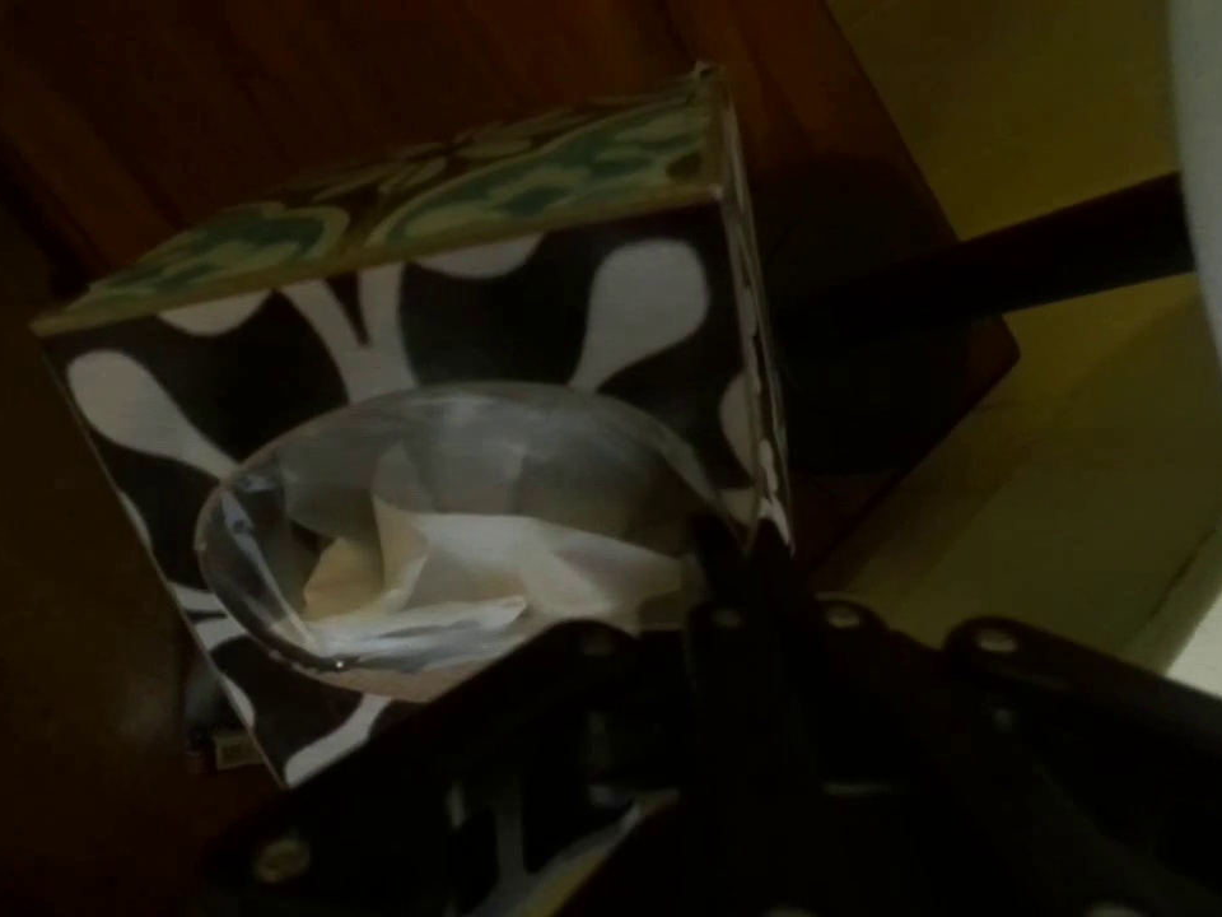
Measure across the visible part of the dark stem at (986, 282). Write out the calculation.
Physical size ≈ 3.3 cm
Edges: (975, 237), (994, 316)
Apparent size = sqrt((994 - 975)^2 + (316 - 237)^2) = 81 px
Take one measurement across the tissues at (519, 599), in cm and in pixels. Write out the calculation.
Physical size ≈ 5.9 cm
Edges: (310, 575), (637, 613)
Apparent size = sqrt((637 - 310)^2 + (613 - 575)^2) = 329 px
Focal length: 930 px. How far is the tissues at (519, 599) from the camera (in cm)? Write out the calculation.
Distance = focal length * physical size / apparent size = 930 * 5.9 / 329 = 16.7 cm
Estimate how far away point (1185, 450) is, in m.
0.40
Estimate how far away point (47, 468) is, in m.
0.81
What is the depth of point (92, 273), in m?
0.36
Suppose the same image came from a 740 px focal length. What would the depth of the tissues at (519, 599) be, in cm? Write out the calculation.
Distance = focal length * physical size / apparent size = 740 * 5.9 / 329 = 13.3 cm
